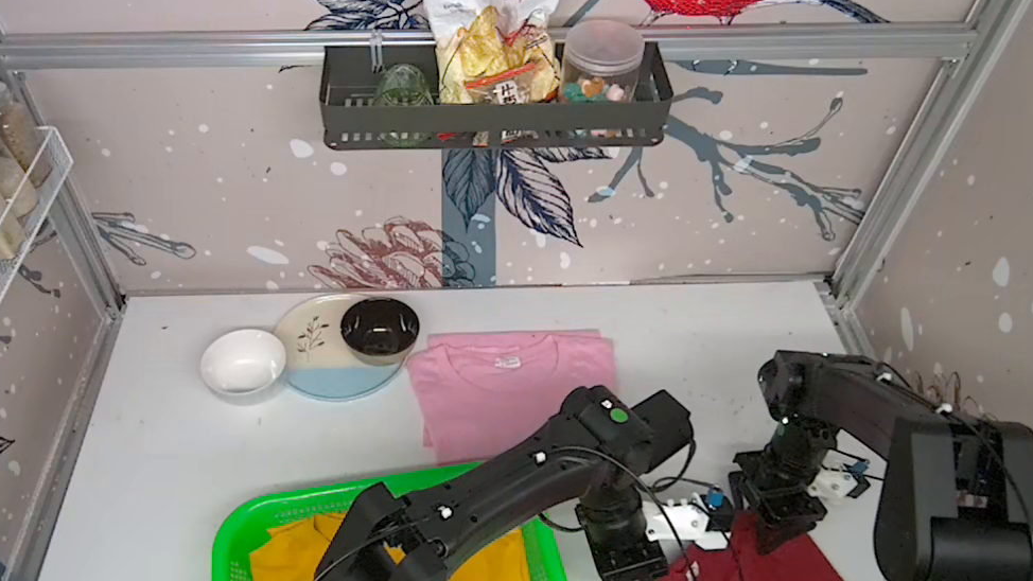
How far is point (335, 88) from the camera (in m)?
0.957
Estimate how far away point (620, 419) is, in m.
0.674
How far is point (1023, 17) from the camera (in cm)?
90.0
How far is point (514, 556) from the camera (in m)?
0.888
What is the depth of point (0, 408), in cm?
99.5
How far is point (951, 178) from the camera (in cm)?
103.2
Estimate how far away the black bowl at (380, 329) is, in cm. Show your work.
Endpoints: (338, 329), (421, 329)
Real span ≈ 11.9 cm
Apparent span = 421 - 338 = 83 px
Focal length ≈ 770 px
Depth = focal length * real span / apparent span = 770 * 11.9 / 83 = 110.4 cm
